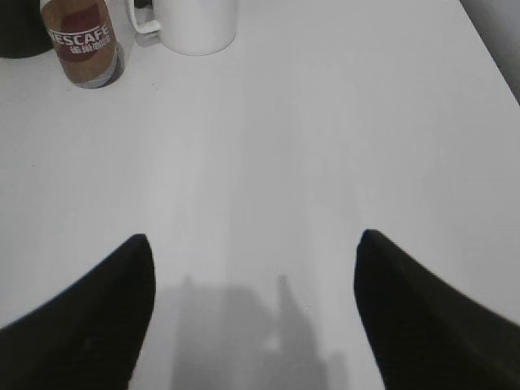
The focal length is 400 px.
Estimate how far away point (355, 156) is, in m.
0.362
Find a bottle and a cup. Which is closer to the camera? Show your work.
Bottle: pixel (78, 24), depth ~ 34.4 cm
Cup: pixel (192, 28), depth ~ 41.3 cm
Compare the depths: 34.4 < 41.3
Answer: bottle
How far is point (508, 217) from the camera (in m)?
0.333
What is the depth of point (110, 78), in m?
0.398
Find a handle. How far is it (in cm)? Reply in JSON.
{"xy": [152, 26], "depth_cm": 42.3}
